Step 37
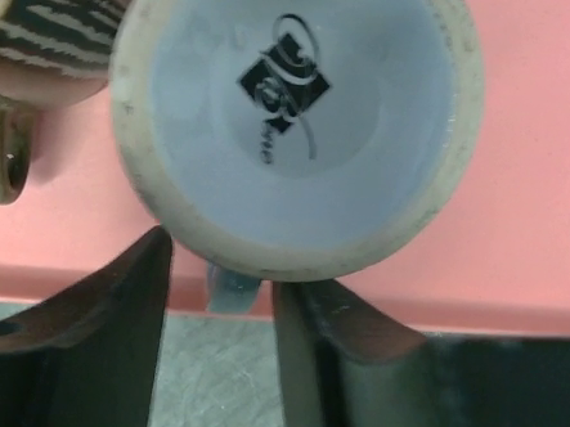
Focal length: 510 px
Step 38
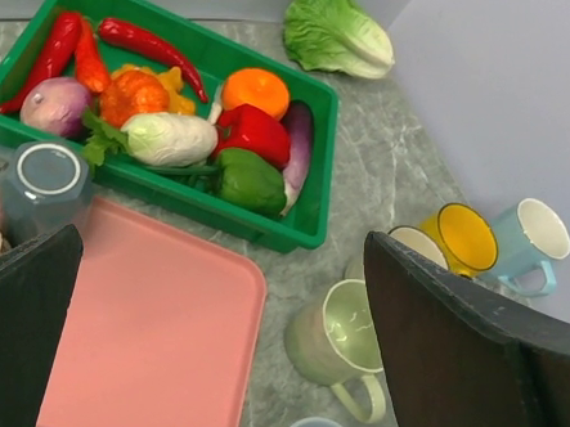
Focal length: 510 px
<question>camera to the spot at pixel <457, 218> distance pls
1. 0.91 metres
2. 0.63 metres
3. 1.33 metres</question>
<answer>2</answer>
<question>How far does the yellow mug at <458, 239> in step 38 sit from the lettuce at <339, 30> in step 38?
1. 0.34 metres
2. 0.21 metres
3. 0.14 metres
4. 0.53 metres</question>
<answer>1</answer>
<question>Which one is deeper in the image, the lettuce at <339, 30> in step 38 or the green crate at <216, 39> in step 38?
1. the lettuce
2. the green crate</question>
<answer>1</answer>
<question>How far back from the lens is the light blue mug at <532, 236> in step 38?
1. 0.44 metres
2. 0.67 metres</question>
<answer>2</answer>
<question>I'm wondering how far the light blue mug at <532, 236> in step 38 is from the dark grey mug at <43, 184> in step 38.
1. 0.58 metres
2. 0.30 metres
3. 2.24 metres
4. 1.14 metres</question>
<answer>1</answer>
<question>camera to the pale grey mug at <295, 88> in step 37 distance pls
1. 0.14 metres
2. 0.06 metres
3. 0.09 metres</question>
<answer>3</answer>
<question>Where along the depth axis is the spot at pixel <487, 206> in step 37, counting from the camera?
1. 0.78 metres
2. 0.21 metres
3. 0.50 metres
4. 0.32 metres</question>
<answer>2</answer>
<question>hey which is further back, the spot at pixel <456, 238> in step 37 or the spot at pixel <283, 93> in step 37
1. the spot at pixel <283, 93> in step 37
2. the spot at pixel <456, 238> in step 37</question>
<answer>2</answer>
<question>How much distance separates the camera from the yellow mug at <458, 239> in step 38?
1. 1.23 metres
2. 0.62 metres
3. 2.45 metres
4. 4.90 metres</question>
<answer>2</answer>
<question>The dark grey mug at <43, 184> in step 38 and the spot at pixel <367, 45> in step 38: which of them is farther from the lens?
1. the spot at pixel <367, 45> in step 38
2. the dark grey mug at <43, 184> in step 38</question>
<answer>1</answer>
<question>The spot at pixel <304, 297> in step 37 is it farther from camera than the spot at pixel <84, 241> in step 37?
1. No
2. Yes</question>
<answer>1</answer>
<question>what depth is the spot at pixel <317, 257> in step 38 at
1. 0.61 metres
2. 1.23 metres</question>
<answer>1</answer>
